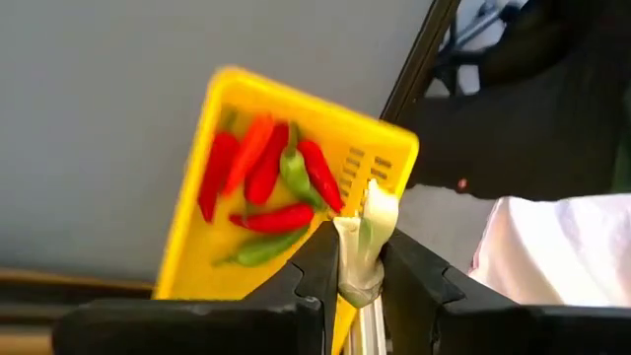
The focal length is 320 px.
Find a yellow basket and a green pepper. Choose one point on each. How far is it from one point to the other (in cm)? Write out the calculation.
Yellow basket: pixel (369, 148), depth ≈ 18.9 cm
Green pepper: pixel (294, 176), depth ≈ 17.9 cm
Gap across the image ≈ 4.6 cm
Depth gap = 18.9 - 17.9 = 1.0 cm
Distance = sqrt(gap across the image^2 + depth gap^2) = sqrt(4.6^2 + 1.0^2) = 4.7 cm
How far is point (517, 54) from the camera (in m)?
0.27
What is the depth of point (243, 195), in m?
0.18
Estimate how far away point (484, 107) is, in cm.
27.6
